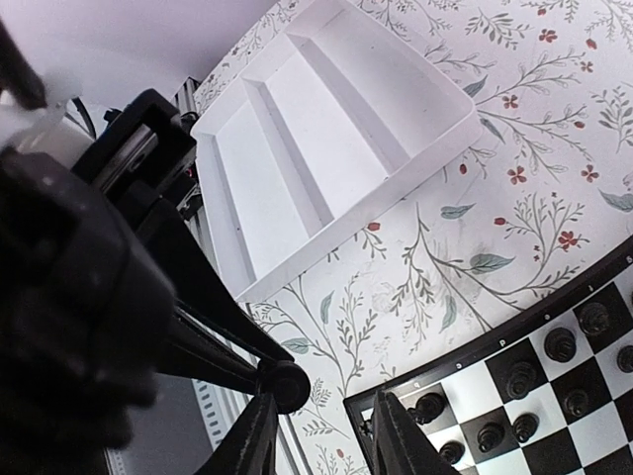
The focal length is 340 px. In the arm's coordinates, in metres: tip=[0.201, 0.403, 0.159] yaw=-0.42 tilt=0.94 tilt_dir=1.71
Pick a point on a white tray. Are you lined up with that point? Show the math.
White tray: at (339, 118)
Spot straight below the gripper: (444, 366)
Offset right in the image ~ -0.076 m
Offset up in the image ~ 0.227 m
Image right, in the arm's axes = (cos(yaw), sin(yaw)) = (cos(-0.42), sin(-0.42)) = (0.913, -0.408)
Image up, in the arm's axes = (-sin(yaw), cos(yaw)) = (0.408, 0.913)
Move = offset right * image right + offset up * image up = -0.076 * (0.913, -0.408) + 0.227 * (0.408, 0.913) = (0.023, 0.238) m
Target = tip + move = (0.201, 0.403) + (0.023, 0.238) = (0.224, 0.641) m
Distance to move = sqrt(0.023**2 + 0.238**2) = 0.239 m
Lined up (within 0.02 m)? 0.239 >= 0.02, so no
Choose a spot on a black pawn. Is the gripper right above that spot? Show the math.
Black pawn: at (559, 340)
Spot straight below the gripper: (444, 366)
Offset right in the image ~ 0.075 m
Offset up in the image ~ 0.008 m
Image right, in the arm's axes = (cos(yaw), sin(yaw)) = (cos(-0.42), sin(-0.42)) = (0.913, -0.408)
Image up, in the arm's axes = (-sin(yaw), cos(yaw)) = (0.408, 0.913)
Move = offset right * image right + offset up * image up = 0.075 * (0.913, -0.408) + 0.008 * (0.408, 0.913) = (0.072, -0.023) m
Target = tip + move = (0.201, 0.403) + (0.072, -0.023) = (0.273, 0.380) m
Distance to move = sqrt(0.072**2 + (-0.023)**2) = 0.076 m
Lined up (within 0.02 m)? 0.076 >= 0.02, so no
